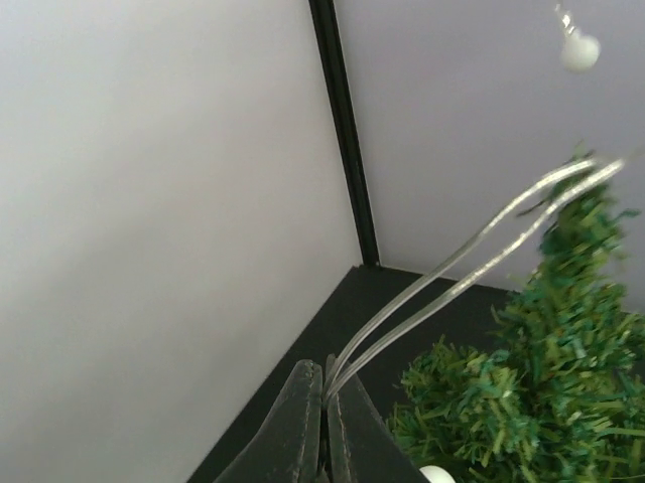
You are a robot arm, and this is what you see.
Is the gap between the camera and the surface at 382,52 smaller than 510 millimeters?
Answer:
no
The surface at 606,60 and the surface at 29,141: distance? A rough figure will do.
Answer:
667 millimeters
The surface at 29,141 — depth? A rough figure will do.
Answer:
351 millimeters
